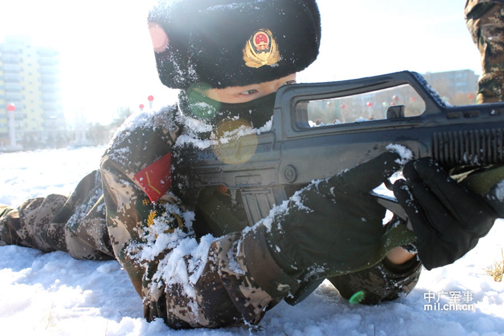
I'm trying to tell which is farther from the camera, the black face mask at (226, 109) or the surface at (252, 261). The black face mask at (226, 109)
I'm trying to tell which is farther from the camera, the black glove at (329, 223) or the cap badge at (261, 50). The cap badge
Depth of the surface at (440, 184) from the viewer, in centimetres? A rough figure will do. 65cm
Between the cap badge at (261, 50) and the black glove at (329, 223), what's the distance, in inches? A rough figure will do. 13in
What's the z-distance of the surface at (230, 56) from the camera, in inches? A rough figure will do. 34in
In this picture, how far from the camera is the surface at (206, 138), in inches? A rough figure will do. 35in
